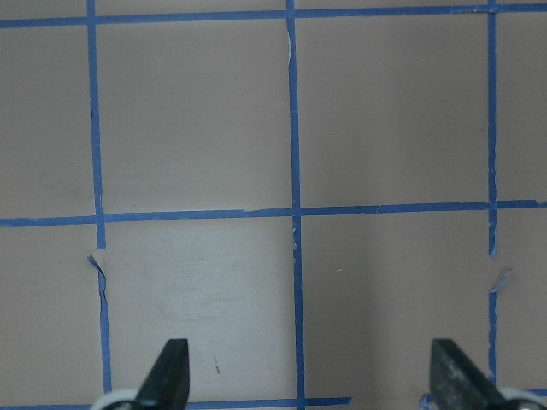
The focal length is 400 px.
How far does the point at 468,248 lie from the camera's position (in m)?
0.490

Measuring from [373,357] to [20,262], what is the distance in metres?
0.454

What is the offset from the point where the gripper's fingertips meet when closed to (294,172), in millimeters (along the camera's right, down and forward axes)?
(10, -99, 324)

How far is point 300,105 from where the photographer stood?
481 millimetres

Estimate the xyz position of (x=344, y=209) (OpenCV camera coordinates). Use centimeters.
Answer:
(8.4, 0.4, 48.7)

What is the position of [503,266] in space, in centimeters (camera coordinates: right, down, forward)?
(28.3, 7.4, 49.1)

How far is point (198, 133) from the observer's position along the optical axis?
1.579 feet

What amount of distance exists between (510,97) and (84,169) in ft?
1.727

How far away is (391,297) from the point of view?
49.2 cm

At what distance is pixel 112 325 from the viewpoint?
49.2cm

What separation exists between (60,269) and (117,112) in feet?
0.675

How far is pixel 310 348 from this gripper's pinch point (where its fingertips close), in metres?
0.357

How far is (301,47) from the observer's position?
0.477 m

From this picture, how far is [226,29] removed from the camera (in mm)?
476

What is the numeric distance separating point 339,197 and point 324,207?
2.3cm

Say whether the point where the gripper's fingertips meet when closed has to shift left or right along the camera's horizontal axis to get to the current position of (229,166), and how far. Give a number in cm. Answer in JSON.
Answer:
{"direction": "left", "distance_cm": 6.9}

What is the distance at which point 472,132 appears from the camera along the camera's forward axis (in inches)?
19.02

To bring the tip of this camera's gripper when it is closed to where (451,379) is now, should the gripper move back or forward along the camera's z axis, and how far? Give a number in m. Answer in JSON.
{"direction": "back", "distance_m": 0.033}

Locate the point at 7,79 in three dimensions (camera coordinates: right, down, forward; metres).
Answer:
(-0.324, -0.154, 0.476)

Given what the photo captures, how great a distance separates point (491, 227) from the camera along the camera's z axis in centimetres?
48.8

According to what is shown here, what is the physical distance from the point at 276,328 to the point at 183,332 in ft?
0.380

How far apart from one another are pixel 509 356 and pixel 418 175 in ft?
0.842
